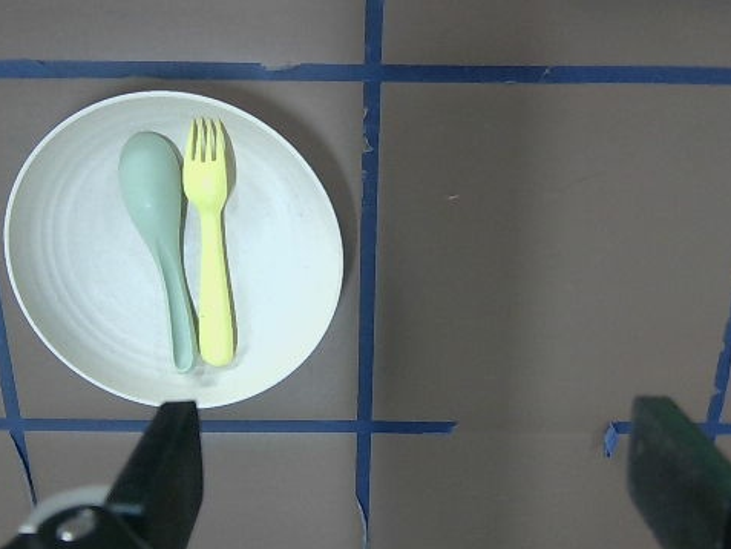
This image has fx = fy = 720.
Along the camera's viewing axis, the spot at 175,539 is 127 mm out.
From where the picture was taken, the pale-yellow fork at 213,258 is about 431 mm away.
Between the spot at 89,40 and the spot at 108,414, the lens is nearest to the spot at 89,40.
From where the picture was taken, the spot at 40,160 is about 396 mm away.
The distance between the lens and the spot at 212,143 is 405 mm.
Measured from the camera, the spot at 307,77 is 404 mm away.
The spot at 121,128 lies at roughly 408 mm from the camera.
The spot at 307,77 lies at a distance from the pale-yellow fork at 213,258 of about 121 mm.
